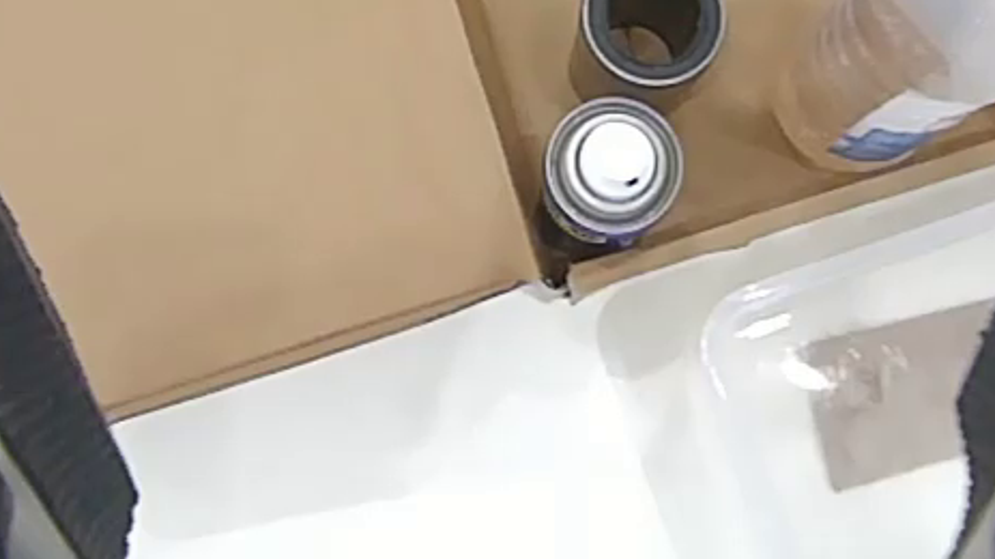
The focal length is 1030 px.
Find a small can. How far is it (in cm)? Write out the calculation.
Location: (609, 188)
Endpoints: (610, 97), (610, 252)
Span in pixels = 252 - 97 = 155 px
Physical span ≈ 4.9 cm
Distance from the camera = focal length · physical span / span in pixels = 1030 · 4.9 / 155 = 32.6 cm
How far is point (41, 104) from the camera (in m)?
0.387
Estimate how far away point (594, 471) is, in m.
0.409
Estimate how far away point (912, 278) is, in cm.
42.2
